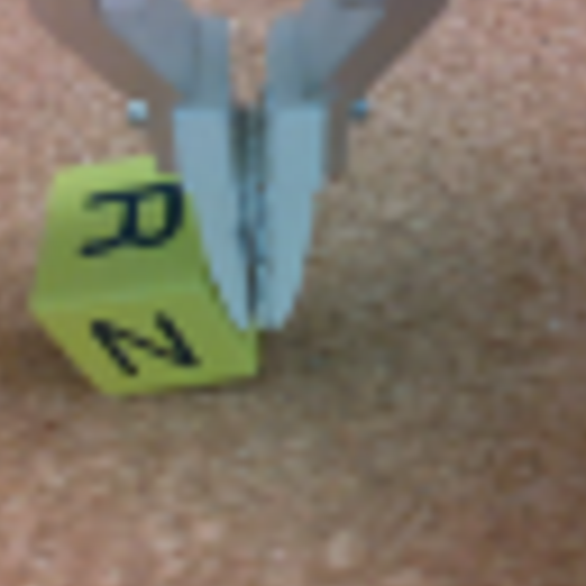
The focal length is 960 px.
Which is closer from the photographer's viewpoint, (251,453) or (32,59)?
(251,453)

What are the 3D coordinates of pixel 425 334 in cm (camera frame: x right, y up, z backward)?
(2.8, -0.9, -20.7)

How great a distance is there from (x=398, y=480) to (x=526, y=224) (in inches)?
2.76

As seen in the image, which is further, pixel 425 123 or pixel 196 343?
pixel 425 123

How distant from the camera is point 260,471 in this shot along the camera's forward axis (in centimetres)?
19.2

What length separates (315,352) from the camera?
0.675 ft

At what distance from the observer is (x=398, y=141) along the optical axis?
0.24m

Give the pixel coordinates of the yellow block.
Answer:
(141, 288)

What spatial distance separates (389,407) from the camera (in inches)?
7.80

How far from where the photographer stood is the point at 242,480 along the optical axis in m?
0.19

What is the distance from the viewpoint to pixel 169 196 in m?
0.17

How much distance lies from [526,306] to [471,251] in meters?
0.02

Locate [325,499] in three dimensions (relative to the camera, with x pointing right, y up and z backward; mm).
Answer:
(6, -40, -188)

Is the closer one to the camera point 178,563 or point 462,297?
point 178,563

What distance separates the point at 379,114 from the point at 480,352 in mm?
72

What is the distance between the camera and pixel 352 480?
7.47 inches

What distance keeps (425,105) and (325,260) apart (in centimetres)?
5.4

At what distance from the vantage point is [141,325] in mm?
186
